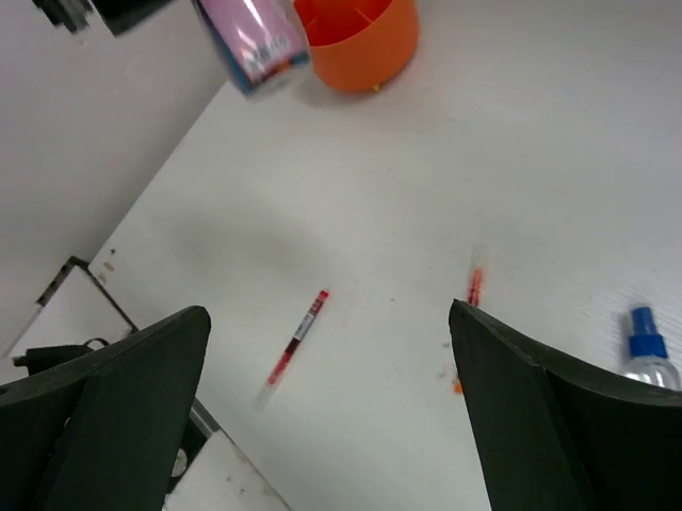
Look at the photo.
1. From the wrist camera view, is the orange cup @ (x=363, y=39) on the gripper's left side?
No
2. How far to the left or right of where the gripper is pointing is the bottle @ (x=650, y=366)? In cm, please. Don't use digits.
Twenty-two centimetres right
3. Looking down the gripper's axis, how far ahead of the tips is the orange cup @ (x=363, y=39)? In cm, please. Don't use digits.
Forty centimetres
